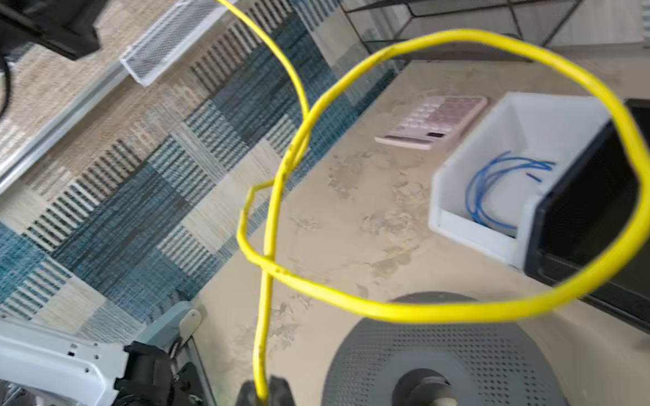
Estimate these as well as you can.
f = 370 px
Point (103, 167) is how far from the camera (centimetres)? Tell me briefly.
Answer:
The estimated depth of point (103, 167) from the camera is 65.4 cm.
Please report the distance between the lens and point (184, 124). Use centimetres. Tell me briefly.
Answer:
The distance from the camera to point (184, 124) is 71.3 cm.
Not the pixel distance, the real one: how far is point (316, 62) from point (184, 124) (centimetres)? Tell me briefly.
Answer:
The straight-line distance between point (316, 62) and point (184, 124) is 31.9 cm.
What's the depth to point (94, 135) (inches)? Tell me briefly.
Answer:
The z-distance from the camera to point (94, 135) is 24.8 in.
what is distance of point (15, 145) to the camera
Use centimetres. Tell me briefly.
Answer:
Point (15, 145) is at a depth of 56.5 cm.
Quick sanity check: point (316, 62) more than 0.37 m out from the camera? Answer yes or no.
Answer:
Yes
